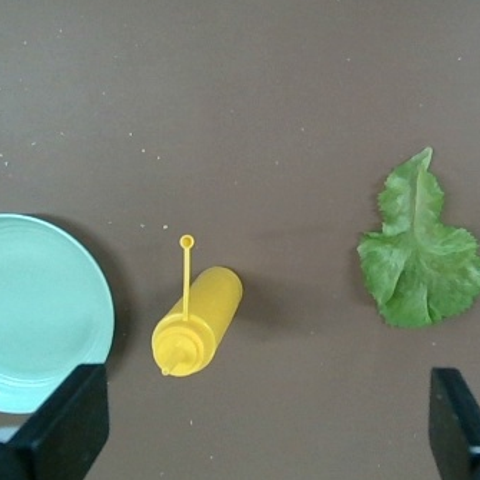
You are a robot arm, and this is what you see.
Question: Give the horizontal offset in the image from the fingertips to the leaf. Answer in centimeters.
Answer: 12.2 to the right

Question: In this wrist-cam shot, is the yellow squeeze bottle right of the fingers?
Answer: No

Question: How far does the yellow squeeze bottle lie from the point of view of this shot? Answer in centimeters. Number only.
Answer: 39.4

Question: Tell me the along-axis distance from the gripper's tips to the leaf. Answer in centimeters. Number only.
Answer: 35.7

